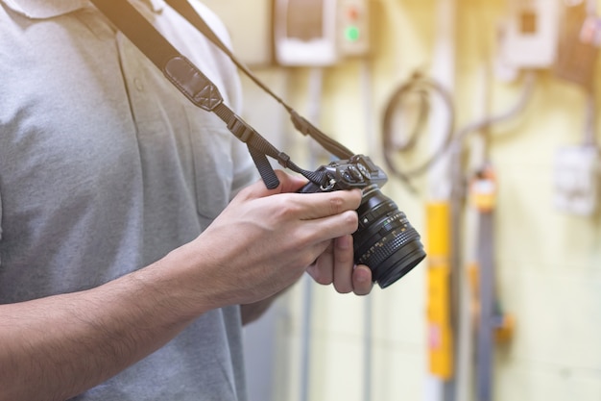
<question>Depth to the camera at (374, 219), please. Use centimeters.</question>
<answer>116.3</answer>
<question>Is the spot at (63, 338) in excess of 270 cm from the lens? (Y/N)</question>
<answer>N</answer>
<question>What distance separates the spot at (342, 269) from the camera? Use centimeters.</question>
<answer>115.1</answer>
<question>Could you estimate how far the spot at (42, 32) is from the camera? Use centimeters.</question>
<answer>119.6</answer>
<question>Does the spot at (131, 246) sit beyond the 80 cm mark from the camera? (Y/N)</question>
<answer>Y</answer>
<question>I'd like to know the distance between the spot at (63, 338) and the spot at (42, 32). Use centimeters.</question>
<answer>35.3</answer>
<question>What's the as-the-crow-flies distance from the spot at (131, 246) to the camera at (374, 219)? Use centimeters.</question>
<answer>27.7</answer>
